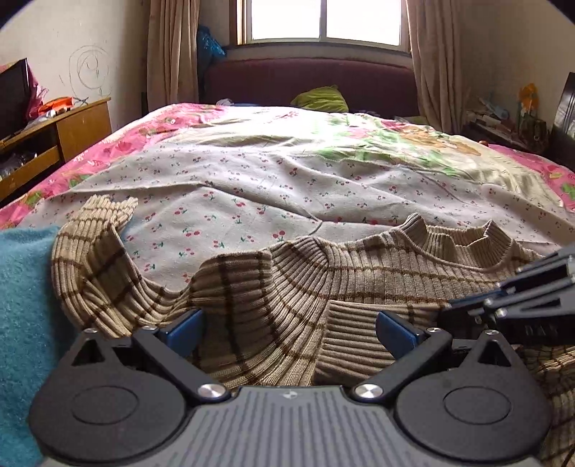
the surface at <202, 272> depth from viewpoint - 15.5 cm
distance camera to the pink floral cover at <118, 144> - 63.0 cm
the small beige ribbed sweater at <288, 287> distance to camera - 20.6 cm
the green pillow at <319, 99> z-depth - 158.3 cm
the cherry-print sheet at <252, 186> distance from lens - 33.3 cm
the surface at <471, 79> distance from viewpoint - 131.5 cm
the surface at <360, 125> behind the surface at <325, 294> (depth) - 58.1 cm
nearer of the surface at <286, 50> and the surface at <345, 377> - the surface at <345, 377>
